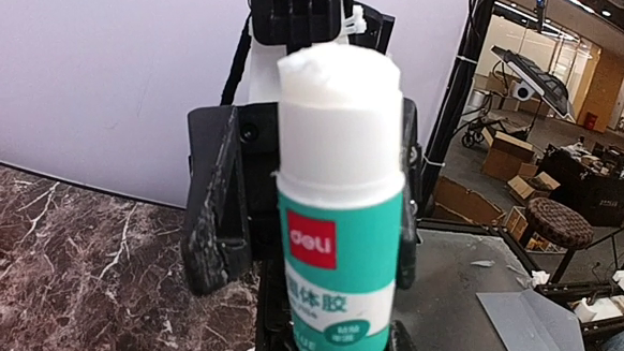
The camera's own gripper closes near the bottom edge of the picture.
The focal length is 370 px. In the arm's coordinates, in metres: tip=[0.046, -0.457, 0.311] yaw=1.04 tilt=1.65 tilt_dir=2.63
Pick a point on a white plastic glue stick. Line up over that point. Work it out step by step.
White plastic glue stick: at (341, 178)
Going straight down, the gripper lands: below the picture
Error right in the picture: about -0.014 m
Error up in the picture: about -0.018 m (as if seen from straight overhead; perspective puts the point's pixel above the landing spot)
Picture right, in the arm's axes = (cos(yaw), sin(yaw)) = (cos(1.04), sin(1.04)) = (0.506, 0.862)
Picture up, in the arm's axes = (-sin(yaw), cos(yaw)) = (-0.862, 0.506)
Move = error right * picture right + error up * picture up = -0.014 * (0.506, 0.862) + (-0.018) * (-0.862, 0.506) = (0.008, -0.021) m
Goal = tip + move = (0.046, -0.457) + (0.008, -0.021) = (0.054, -0.478) m
Length of the move = sqrt(0.008^2 + (-0.021)^2) = 0.022 m
Lined up to begin with (within 0.02 m)? 0.022 >= 0.02, so no
